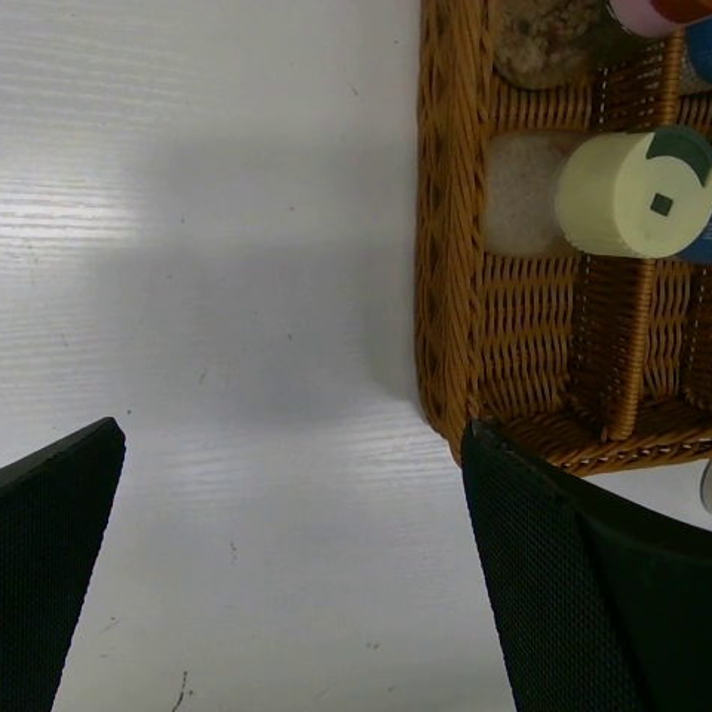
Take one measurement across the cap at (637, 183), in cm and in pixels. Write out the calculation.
Actual size ~ 4.3 cm
Endpoints: (637, 134), (637, 257)
Size in pixels = 257 - 134 = 123 px
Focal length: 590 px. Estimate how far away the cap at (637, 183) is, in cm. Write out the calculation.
Depth = focal length * actual size / size in pixels = 590 * 4.3 / 123 = 20.6 cm
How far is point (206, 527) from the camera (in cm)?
32.4
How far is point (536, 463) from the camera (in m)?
0.109
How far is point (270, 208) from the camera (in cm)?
29.0
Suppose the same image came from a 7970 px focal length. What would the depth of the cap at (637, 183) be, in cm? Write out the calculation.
Depth = focal length * actual size / size in pixels = 7970 * 4.3 / 123 = 278.6 cm
